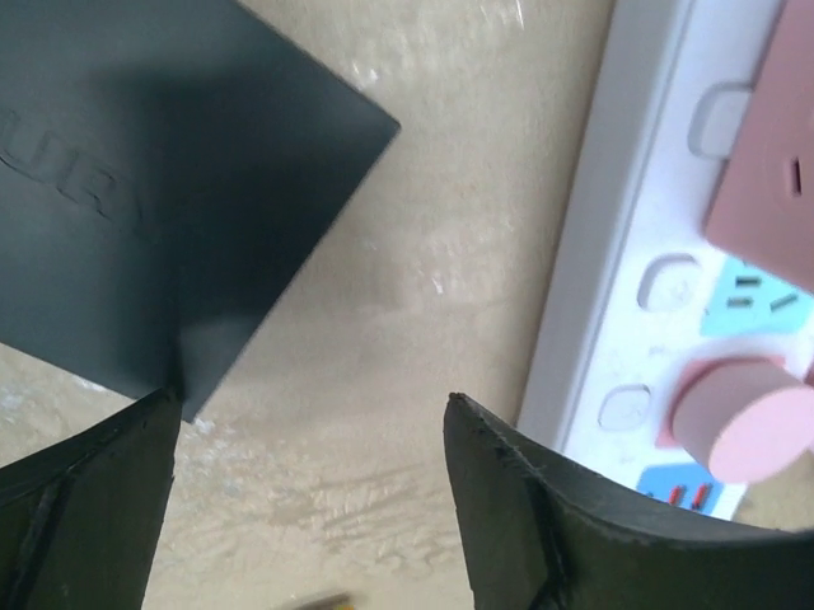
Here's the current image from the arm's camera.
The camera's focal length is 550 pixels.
Question: The arm nudges the white power strip at pixel 637,270 directly toward the pink power block at pixel 791,209. In which image direction does the white power strip at pixel 637,270 move, right or left?
Answer: right

Question: Suppose the white power strip at pixel 637,270 and the pink power block at pixel 791,209 swapped spots. In the image, which side of the pink power block at pixel 791,209 would the white power strip at pixel 637,270 then be on: left or right?
Answer: right

